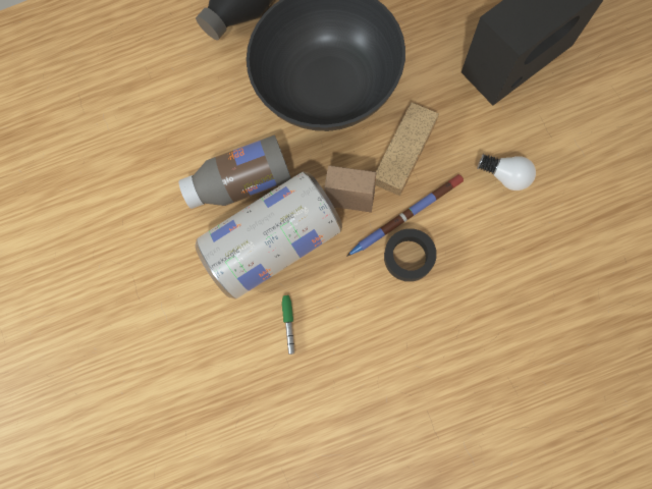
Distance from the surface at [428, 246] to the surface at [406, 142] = 104 millimeters
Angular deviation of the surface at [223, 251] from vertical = 90°
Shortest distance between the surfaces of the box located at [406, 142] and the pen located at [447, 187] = 15 millimeters
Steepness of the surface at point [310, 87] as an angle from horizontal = 0°
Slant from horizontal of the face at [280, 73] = 41°
